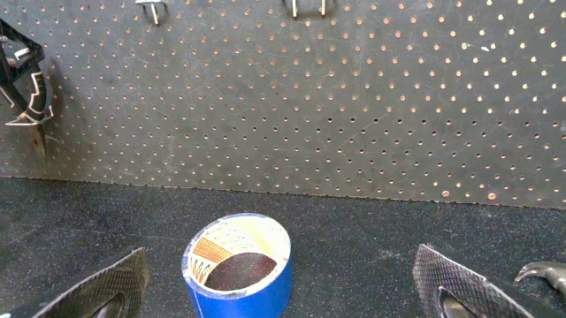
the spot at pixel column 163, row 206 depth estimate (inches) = 15.0
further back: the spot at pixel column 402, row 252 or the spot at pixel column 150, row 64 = spot at pixel column 150, row 64
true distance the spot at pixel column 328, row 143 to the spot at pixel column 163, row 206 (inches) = 9.0
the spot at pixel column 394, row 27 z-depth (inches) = 11.2
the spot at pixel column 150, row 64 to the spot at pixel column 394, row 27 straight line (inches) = 10.8
